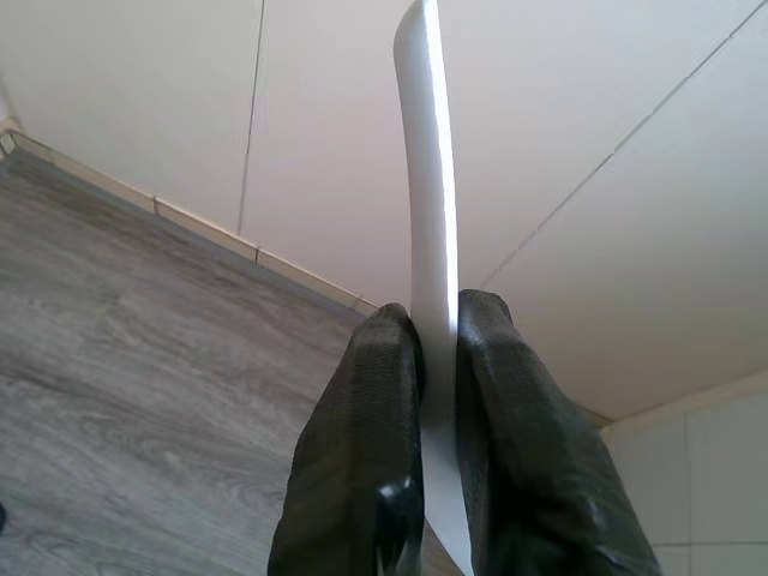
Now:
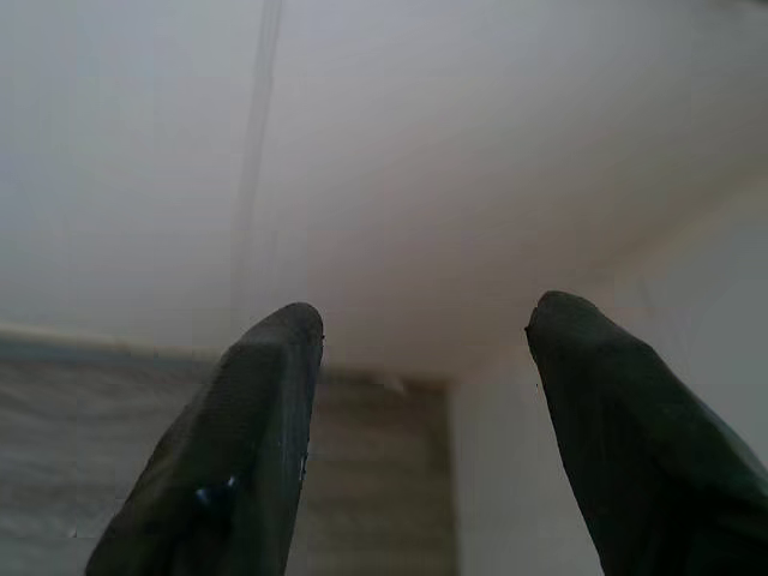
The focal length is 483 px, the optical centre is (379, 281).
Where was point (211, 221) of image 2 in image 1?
[511, 206]
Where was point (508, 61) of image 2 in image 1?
out of view
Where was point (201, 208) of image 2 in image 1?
[511, 195]
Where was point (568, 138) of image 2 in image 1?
out of view
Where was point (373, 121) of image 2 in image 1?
[683, 156]
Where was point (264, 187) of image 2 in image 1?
[569, 189]
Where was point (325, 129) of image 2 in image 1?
[644, 155]
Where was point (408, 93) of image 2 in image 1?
[721, 140]
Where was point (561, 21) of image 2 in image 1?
out of view
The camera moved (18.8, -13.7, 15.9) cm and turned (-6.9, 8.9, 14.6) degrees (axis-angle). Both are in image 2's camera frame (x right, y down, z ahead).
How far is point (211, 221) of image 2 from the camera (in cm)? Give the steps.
In image 1: (511, 206)
Lens distortion: small
Without the rotation = (511, 206) rotated by (6.9, -8.9, -14.6) degrees = (406, 127)
Parallax in x = 406 - 211 = 195 px
Pixels from centre = 406 - 379 = 27 px
Depth = (focal length * move right - pixels from centre * move ahead) / parallax = (483 * 18.8 - 27 * 15.9) / 195 = (9080.4 - 429.3) / 195 = 8651.1 / 195 = 44.4 cm
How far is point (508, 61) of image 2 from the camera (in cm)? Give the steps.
In image 1: out of view, so can't triangulate
Depth: about 29.6 cm
